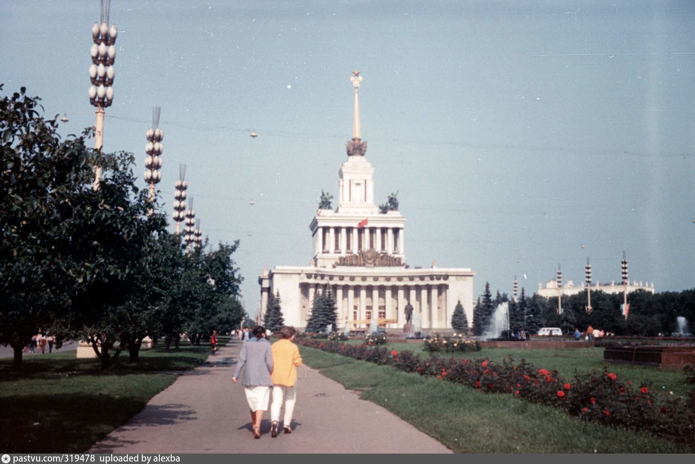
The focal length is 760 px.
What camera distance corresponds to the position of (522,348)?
37.7 m

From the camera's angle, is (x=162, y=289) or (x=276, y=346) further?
(x=162, y=289)

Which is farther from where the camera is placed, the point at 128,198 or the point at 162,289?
the point at 162,289

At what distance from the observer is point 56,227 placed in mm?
10984

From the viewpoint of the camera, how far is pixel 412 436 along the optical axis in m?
11.4

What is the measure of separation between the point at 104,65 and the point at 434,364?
14.1 m

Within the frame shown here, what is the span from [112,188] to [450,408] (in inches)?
281

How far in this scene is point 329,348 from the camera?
43.7 metres

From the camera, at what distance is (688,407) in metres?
10.3

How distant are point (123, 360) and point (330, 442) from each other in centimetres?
2644

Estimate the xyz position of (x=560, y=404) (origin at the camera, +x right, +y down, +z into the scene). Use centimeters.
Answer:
(354, 287, 1259)

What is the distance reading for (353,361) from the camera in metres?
31.7

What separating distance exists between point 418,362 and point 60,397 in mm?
9938

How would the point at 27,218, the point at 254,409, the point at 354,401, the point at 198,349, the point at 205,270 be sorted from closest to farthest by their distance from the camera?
the point at 27,218 < the point at 254,409 < the point at 354,401 < the point at 205,270 < the point at 198,349

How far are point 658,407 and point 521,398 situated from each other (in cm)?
387

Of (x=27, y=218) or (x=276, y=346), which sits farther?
(x=276, y=346)

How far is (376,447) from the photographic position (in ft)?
33.3

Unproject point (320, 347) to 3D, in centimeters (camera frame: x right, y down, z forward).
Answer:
(-175, 753, 4909)

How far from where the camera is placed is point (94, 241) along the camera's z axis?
11.6 metres

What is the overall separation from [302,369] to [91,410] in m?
15.6

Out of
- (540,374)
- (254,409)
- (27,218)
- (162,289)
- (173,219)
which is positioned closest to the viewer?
(27,218)

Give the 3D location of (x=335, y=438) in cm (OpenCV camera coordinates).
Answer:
(-18, 306, 1120)

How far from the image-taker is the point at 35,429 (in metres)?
11.8
